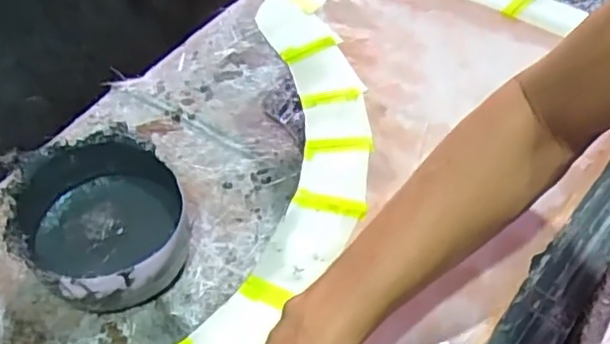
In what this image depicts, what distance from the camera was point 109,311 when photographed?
0.67 metres

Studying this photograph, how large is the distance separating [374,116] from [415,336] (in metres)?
0.23

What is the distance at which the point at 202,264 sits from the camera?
2.342 ft

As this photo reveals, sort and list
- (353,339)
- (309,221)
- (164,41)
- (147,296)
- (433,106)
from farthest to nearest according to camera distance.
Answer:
1. (164,41)
2. (147,296)
3. (433,106)
4. (309,221)
5. (353,339)

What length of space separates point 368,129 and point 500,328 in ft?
0.72

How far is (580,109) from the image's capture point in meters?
0.35

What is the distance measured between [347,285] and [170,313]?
1.164 ft

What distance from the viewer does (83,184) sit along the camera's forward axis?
2.392ft

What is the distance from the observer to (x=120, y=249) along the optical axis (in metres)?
0.68

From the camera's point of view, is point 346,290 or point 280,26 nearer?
point 346,290

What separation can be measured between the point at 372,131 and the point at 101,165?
0.32 meters

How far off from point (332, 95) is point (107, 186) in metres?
0.30

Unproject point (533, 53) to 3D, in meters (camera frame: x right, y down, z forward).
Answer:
(0.229, -0.118, 0.619)

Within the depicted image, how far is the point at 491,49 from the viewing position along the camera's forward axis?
0.64m

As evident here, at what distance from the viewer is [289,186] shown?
30.35 inches

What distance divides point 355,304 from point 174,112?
21.03 inches

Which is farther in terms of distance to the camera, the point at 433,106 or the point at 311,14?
the point at 311,14

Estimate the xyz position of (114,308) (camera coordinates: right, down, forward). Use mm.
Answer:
(-206, 148, 672)

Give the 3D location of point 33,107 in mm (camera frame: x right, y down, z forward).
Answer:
(-582, -138, 1346)

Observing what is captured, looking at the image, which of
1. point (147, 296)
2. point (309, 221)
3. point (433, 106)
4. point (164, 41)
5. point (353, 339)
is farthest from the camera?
point (164, 41)

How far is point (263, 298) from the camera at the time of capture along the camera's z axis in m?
0.49

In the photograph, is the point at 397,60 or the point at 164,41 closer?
the point at 397,60

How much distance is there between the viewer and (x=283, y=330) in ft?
1.23
